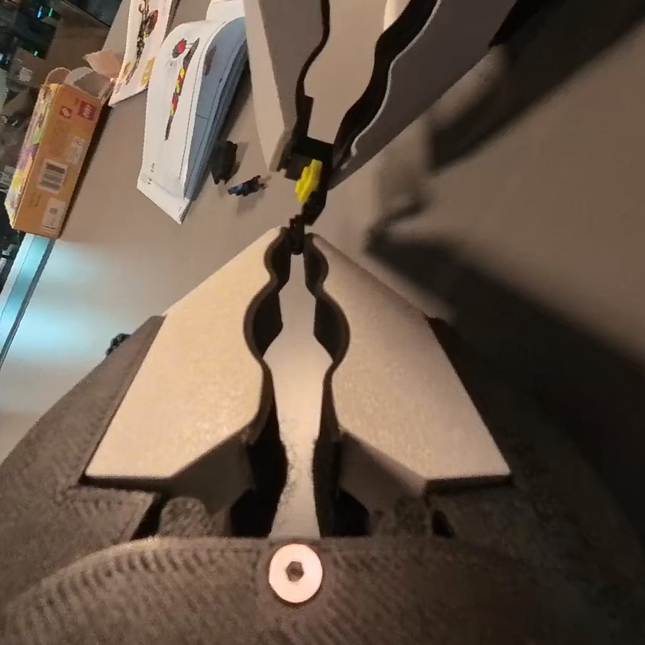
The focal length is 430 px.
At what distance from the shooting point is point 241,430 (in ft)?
0.237

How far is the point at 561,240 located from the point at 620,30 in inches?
2.26

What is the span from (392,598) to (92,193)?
460 millimetres

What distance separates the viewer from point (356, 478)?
7.5 centimetres

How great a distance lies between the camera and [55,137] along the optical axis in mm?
418

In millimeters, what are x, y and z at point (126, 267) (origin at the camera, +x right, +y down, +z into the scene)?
(-145, -42, 307)

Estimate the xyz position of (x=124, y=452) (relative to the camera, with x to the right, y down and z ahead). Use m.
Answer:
(-0.031, 0.020, 0.068)

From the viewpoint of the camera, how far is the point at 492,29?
10.4 cm

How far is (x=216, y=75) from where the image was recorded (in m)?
0.234

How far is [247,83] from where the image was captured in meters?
0.239

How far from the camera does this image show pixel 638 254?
0.327 feet

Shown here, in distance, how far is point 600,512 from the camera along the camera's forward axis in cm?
6.5

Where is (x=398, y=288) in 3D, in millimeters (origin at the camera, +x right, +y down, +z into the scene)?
(24, -12, 142)

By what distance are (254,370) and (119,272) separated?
10.83 inches

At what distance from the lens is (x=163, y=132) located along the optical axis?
0.907ft

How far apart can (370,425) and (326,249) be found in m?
0.060
